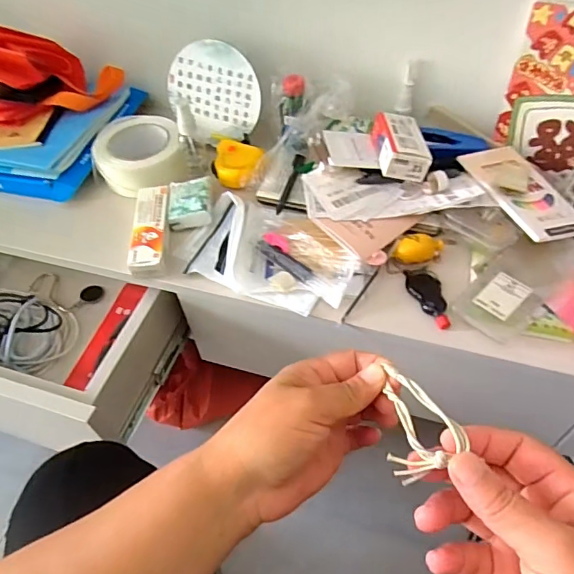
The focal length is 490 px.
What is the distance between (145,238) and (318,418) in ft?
1.316

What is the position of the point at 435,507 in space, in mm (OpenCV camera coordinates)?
(77, 114, 252)

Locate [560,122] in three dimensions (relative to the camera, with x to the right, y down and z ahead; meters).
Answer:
(0.350, -0.210, 0.623)

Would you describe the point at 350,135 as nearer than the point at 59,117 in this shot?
Yes

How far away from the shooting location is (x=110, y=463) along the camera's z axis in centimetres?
40.1

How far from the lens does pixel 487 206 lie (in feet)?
1.932

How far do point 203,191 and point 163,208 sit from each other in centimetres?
5.7

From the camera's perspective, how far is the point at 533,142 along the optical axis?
65.1 cm

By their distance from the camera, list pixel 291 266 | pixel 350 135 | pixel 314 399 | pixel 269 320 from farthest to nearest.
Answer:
pixel 269 320, pixel 350 135, pixel 291 266, pixel 314 399

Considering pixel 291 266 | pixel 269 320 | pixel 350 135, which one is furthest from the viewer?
pixel 269 320

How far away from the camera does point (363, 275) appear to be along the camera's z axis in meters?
0.564

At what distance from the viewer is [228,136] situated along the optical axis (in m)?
0.726

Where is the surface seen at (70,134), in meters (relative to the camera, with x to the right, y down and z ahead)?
(-0.325, -0.229, 0.731)

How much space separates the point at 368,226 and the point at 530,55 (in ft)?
0.943

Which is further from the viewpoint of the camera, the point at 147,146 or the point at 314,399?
the point at 147,146

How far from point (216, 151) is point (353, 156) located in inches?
8.00

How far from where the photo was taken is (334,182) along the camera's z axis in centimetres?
60.7

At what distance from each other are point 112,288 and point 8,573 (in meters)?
0.543

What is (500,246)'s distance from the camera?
56.2 cm

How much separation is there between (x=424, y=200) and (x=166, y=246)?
33.0cm

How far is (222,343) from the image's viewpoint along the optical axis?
743 millimetres

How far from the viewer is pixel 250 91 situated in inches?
27.03

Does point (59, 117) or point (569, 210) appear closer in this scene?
point (569, 210)
